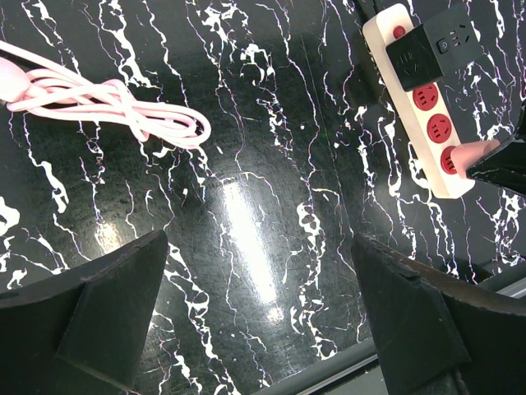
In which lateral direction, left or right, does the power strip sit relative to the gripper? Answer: right
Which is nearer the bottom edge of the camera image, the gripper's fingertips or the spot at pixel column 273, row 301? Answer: the spot at pixel column 273, row 301
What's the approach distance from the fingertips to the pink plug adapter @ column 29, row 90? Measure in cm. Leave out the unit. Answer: 16.8
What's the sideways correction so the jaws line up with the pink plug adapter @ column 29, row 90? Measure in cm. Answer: 20.3 left
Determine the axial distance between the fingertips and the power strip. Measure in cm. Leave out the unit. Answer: 25.5
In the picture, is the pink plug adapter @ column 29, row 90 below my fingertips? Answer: no
